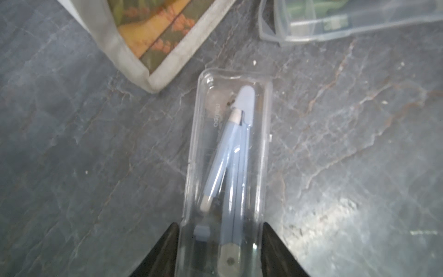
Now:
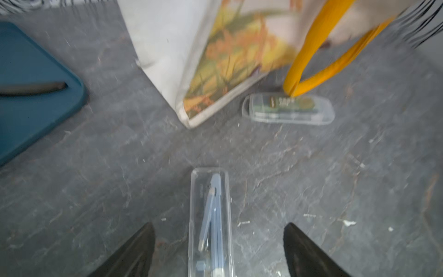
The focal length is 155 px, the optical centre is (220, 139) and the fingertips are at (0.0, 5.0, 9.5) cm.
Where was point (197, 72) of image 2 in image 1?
out of view
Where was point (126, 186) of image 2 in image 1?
[68, 223]
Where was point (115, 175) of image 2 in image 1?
[46, 207]
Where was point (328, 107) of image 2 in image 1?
out of view
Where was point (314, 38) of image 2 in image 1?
out of view
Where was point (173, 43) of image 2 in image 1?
out of view
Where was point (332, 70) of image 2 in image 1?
out of view
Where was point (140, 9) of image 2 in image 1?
out of view
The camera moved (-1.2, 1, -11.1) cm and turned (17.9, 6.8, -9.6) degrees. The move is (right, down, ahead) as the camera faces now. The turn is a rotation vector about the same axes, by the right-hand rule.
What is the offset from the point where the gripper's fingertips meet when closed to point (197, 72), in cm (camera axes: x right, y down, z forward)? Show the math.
In image 1: out of view, so can't triangulate
Depth ≈ 17.1 cm
Right of the camera ≈ -2.5 cm
Down from the camera ≈ -6.9 cm
Offset = (right, down, depth) − fingertips = (-2.5, -6.9, 17.1) − (0.0, 5.0, 9.5) = (-2.5, -11.9, 7.6) cm
Between the fingers? no
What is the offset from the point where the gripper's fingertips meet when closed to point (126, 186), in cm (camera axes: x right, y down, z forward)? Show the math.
In image 1: (68, 223)
Lens distortion: small
Corrected for the turn = (68, 223) rotated by (-17.9, -6.8, 9.6) degrees = (-47, 280)
Disparity in x = -47 − 126 = -173 px
Pixels from centre = -47 − 220 = -267 px
Depth = (focal length × move right − pixels from centre × move ahead) ÷ disparity = (155 × (-1.2) − (-267) × (-11.1)) ÷ (-173) = (-186 − 2963.7) ÷ (-173) = -3149.7 ÷ (-173) = 18.2 cm
Right of the camera ≈ -11.0 cm
Down from the camera ≈ 5.1 cm
Offset = (right, down, depth) − fingertips = (-11.0, 5.1, 18.2) − (0.0, 5.0, 9.5) = (-11.0, 0.1, 8.7) cm
Between the fingers? no
